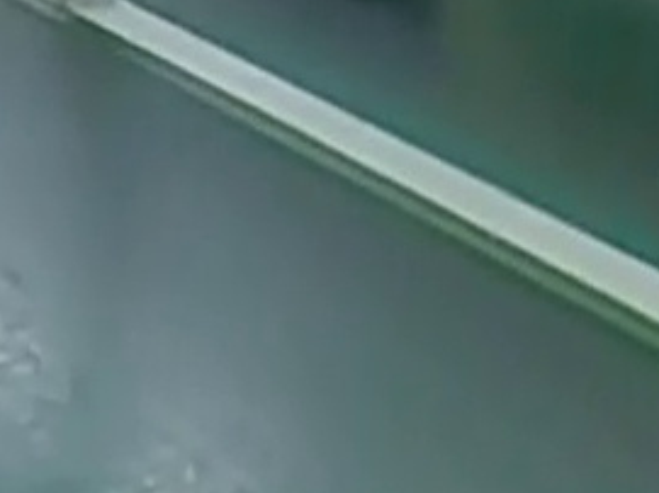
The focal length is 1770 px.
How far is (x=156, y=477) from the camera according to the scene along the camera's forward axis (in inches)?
35.03

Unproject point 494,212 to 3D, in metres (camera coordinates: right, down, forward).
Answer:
(0.093, -0.019, 0.992)

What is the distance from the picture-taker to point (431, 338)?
3.190 feet

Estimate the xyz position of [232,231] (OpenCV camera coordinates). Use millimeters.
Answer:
(-65, -10, 1217)

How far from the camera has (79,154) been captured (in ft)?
4.130

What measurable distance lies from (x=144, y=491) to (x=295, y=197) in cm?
35.0

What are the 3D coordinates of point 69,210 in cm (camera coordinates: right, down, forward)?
(-18.0, -2.5, 125.9)

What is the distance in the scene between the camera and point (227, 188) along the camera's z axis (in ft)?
4.014

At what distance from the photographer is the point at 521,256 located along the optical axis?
0.949m

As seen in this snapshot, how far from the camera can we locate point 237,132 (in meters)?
1.226

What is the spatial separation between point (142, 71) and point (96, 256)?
0.138 meters

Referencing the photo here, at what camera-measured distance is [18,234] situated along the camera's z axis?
1321 mm

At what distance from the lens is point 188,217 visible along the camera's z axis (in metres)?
1.217

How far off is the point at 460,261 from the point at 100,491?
10.04 inches

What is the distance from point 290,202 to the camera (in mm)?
1188

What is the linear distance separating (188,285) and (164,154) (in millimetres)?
104
